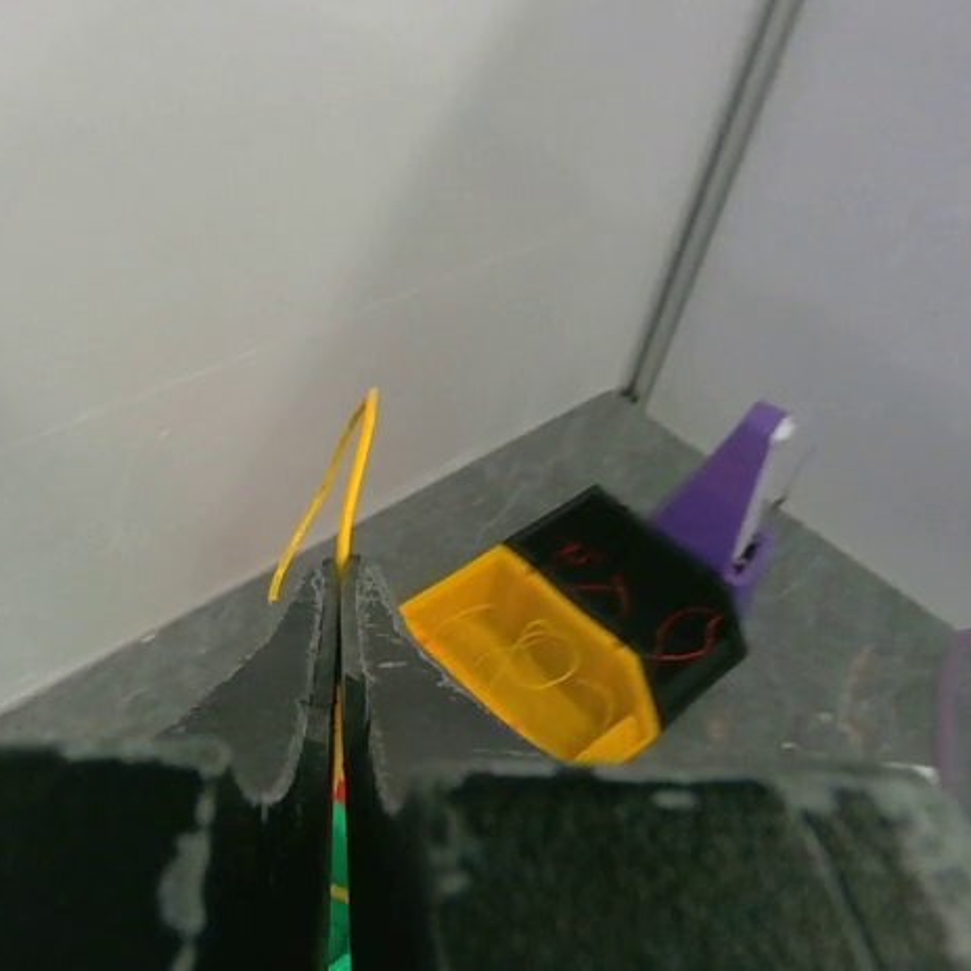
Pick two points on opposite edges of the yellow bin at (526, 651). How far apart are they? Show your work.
Real size: about 18.8 cm
Edge pixels: (443, 580), (641, 748)
Size in pixels = sqrt((641 - 443)^2 + (748 - 580)^2) = 260 px
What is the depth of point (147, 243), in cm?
52.6
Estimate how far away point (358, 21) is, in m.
0.53
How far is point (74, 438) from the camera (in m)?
0.58
